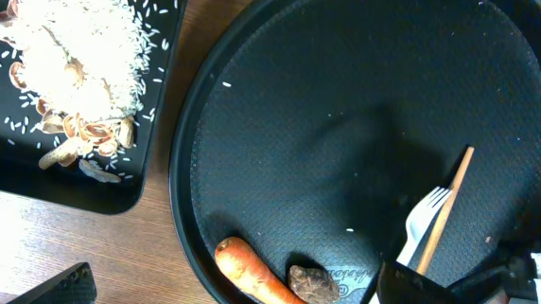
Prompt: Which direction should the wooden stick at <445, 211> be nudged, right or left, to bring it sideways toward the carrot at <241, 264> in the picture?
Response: left

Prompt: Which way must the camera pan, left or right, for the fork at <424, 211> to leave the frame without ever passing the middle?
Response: left

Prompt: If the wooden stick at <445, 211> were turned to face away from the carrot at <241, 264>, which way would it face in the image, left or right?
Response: right

